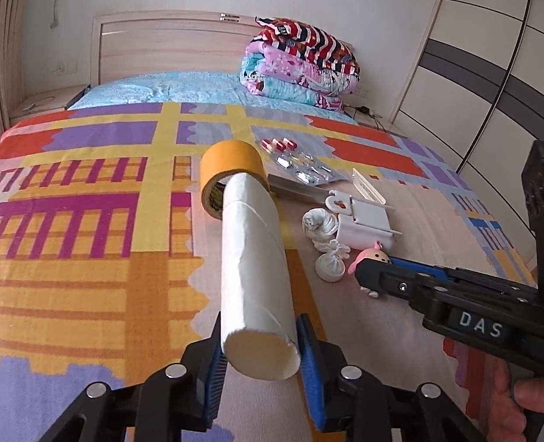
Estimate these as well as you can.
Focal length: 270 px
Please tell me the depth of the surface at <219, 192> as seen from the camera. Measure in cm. Approximately 17.9 cm.
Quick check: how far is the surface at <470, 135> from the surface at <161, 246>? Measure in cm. 208.1 cm
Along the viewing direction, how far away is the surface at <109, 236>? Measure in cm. Approximately 15.6 cm.
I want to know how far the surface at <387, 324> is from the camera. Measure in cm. I'd estimate 16.1 cm.
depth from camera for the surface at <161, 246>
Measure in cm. Around 16.2 cm.
